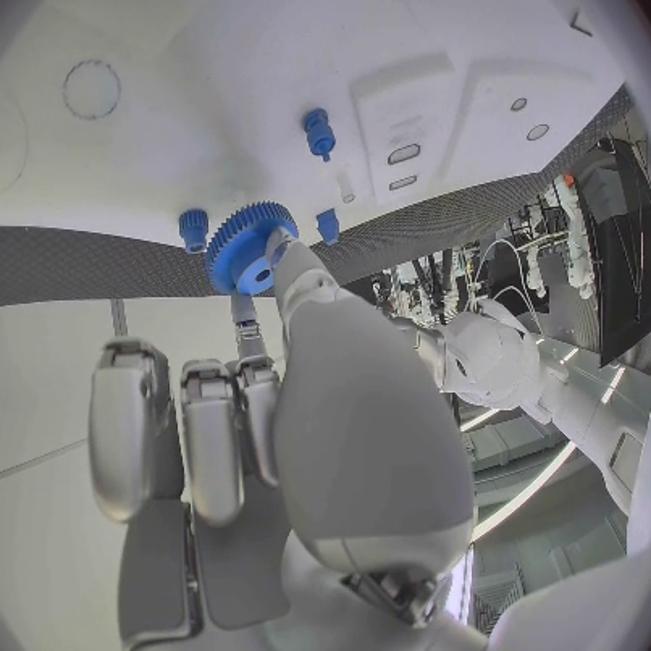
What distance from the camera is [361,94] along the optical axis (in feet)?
0.28

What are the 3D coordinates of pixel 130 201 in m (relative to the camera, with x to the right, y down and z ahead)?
(-0.114, -0.061, 0.089)

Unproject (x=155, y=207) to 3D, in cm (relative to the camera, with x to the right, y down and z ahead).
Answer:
(-10.7, -6.3, 10.6)

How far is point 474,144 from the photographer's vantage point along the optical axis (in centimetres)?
12.6

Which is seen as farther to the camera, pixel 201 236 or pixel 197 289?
pixel 197 289

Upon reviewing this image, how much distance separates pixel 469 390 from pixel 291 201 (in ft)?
0.77

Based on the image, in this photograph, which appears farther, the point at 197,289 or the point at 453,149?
the point at 197,289

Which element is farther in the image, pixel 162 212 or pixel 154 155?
pixel 162 212

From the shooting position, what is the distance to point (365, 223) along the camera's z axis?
0.861 feet

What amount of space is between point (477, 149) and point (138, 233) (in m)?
0.27

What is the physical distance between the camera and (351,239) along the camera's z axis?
30.6 centimetres

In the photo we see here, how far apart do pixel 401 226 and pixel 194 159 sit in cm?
28.3

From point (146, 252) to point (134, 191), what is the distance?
3.21 inches

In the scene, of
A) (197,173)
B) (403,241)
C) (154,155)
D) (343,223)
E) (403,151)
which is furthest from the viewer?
(403,241)

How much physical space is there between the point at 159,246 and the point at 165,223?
35 mm

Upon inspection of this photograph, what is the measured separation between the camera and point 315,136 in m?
0.10

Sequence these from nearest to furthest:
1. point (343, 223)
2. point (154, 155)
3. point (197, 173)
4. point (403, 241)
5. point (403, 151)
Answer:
1. point (154, 155)
2. point (197, 173)
3. point (403, 151)
4. point (343, 223)
5. point (403, 241)

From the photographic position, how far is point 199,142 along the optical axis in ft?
0.27

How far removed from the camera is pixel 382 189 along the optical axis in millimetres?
176

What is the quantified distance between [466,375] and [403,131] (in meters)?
0.19

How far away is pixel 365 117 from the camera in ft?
0.32

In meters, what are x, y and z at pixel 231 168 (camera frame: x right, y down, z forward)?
(-0.053, -0.075, 0.109)

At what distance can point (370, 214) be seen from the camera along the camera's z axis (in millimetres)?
230
